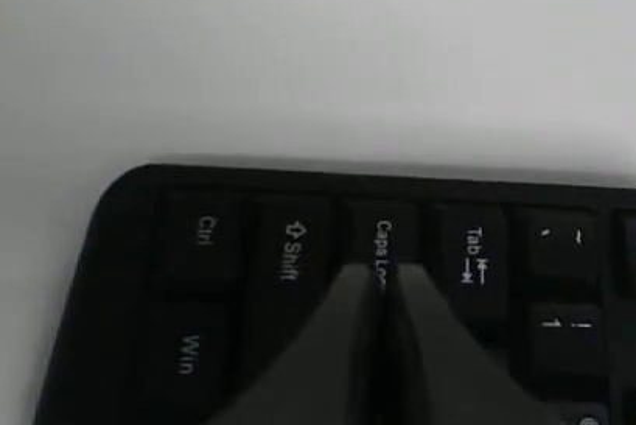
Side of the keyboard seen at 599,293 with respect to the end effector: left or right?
right
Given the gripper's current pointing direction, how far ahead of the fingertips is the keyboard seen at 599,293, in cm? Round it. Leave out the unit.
4
